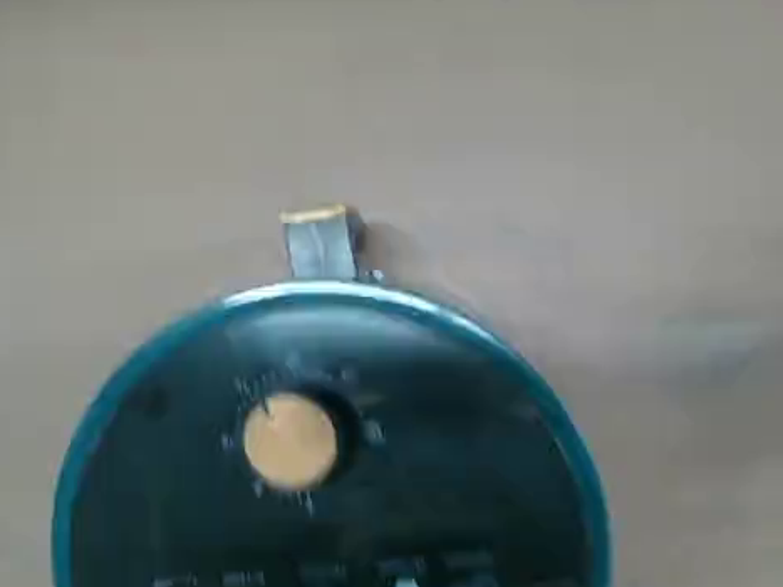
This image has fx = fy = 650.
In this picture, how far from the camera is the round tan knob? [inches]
Roughly 8.3 inches from the viewpoint.
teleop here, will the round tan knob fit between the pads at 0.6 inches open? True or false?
False
